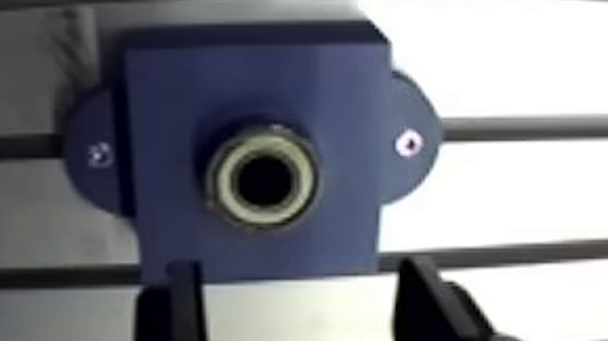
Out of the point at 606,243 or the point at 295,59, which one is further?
the point at 606,243

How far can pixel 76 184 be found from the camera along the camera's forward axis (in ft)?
0.805

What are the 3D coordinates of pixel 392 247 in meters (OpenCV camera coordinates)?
(0.031, 0.027, 0.283)

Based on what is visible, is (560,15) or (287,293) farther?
(287,293)

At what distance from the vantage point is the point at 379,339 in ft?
0.980

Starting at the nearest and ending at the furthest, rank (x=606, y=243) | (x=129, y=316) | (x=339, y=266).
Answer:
1. (x=339, y=266)
2. (x=129, y=316)
3. (x=606, y=243)

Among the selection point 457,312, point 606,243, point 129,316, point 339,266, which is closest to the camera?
point 457,312

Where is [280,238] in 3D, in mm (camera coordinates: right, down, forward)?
(-7, 21, 246)

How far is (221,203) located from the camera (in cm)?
22.8

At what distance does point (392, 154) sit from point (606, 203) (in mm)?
93

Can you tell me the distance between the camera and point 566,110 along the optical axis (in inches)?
10.61

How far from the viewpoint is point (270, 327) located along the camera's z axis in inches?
11.41

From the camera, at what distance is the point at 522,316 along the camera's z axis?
305 mm

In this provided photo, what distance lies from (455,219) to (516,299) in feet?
0.156

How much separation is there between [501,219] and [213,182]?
0.372 feet

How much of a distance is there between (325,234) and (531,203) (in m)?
0.084

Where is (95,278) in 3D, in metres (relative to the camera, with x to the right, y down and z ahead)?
(-0.073, 0.038, 0.275)

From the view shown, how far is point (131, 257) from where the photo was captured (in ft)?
0.885

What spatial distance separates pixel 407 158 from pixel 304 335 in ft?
0.264

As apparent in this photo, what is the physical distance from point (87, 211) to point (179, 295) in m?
0.115

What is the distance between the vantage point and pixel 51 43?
23.5cm

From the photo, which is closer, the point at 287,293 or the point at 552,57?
the point at 552,57

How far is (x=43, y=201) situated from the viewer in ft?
0.841
